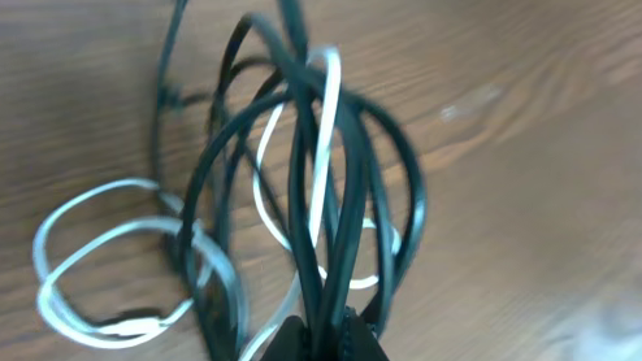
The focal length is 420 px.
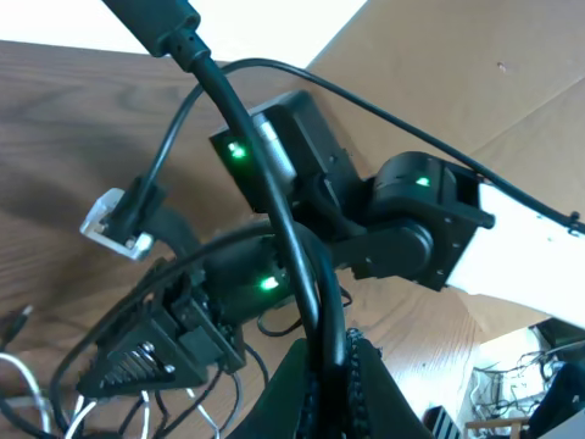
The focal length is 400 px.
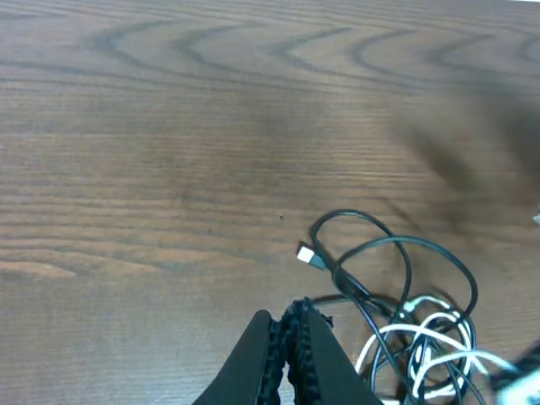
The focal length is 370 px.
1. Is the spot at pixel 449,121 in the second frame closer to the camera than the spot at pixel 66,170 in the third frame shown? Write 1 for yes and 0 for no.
0
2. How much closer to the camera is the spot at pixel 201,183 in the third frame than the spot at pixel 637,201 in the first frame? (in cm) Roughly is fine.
9 centimeters.
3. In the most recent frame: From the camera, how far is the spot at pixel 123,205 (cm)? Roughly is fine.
36 centimeters.
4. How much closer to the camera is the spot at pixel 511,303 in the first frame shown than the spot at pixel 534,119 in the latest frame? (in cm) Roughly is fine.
10 centimeters.
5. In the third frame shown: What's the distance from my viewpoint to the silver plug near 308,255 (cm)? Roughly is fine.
36 centimeters.
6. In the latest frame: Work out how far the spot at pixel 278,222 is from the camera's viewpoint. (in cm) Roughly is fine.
37 centimeters.
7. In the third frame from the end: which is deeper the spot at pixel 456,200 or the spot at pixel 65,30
The spot at pixel 456,200.
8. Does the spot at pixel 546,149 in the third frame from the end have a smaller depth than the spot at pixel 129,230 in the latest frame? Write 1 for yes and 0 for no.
0
